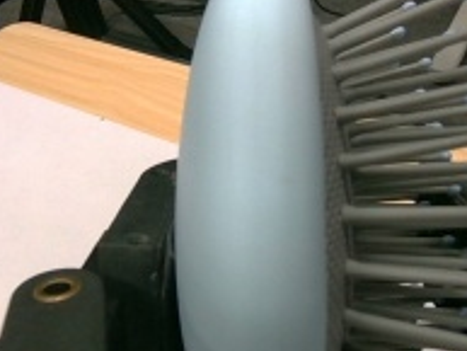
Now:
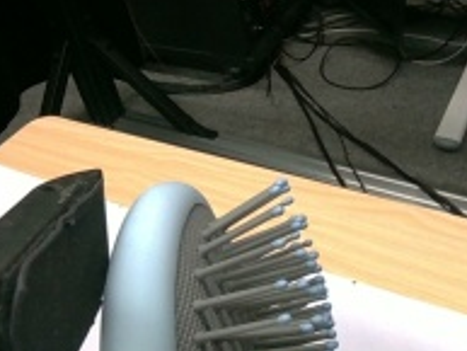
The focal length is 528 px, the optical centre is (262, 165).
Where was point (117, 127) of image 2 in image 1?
[99, 39]
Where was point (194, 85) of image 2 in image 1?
[182, 6]
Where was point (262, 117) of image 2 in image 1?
hidden
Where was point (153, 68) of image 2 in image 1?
out of view
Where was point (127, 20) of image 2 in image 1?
out of view
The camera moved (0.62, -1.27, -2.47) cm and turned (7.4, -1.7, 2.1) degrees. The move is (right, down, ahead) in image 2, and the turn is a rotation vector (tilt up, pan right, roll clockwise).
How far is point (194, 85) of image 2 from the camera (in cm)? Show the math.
Match in image 1: (182, 6)
Lens distortion: small
Without the rotation = (182, 6) rotated by (-7.4, 1.7, -2.1) degrees = (196, 81)
Parallax in y = 81 - 85 = -4 px, too small to triangulate
Depth ~ 173.2 cm
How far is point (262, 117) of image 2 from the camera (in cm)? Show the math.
Match in image 1: hidden, so can't triangulate
Depth ~ 160.0 cm
